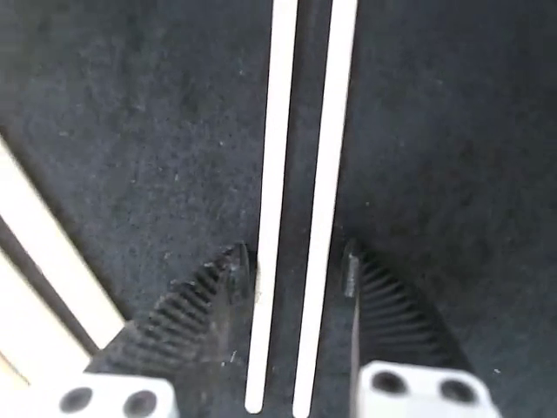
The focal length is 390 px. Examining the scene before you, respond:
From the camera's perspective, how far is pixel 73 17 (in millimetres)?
102

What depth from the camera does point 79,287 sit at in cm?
12.9

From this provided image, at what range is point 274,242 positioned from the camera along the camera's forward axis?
0.402 ft

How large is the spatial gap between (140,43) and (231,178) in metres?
0.043

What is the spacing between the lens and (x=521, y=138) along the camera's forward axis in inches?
4.26

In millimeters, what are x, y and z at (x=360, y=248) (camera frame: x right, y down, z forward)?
(26, 14, 119)

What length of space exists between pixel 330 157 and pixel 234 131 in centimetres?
2.8

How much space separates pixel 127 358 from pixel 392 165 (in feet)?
0.274

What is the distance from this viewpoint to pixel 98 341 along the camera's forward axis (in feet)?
0.444

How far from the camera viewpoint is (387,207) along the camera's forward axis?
11.7cm

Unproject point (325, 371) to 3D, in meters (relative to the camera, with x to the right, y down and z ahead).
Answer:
(0.018, 0.060, 0.141)

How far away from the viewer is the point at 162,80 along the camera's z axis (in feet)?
0.350

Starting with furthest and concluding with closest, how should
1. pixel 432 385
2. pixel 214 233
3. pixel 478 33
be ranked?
1. pixel 214 233
2. pixel 478 33
3. pixel 432 385

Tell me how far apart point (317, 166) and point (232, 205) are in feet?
0.091

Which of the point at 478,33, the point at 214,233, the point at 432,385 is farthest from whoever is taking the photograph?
the point at 214,233

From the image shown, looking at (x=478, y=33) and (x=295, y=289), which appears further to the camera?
(x=295, y=289)

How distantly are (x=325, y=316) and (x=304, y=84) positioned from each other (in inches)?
2.98

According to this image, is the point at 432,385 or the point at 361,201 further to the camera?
the point at 361,201

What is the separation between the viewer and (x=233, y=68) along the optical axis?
0.344 ft

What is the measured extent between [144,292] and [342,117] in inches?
3.29

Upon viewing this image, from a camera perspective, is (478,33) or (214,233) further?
(214,233)

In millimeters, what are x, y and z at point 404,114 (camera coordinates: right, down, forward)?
(36, -24, 108)

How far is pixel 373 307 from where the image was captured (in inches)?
3.89
